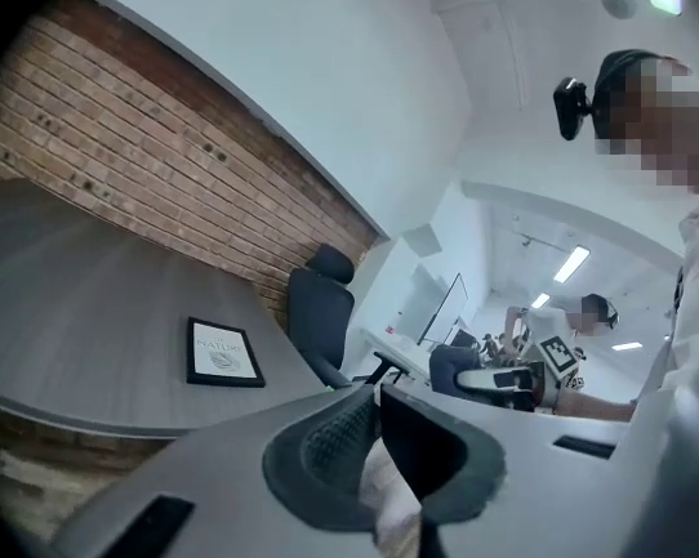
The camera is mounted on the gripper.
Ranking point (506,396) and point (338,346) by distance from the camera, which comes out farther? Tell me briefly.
Farther: point (338,346)
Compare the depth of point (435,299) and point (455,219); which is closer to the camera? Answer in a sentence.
It looks like point (455,219) is nearer.
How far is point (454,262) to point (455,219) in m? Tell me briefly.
Roughly 0.94 m.
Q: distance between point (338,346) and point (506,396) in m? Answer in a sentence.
They're about 1.08 m apart.
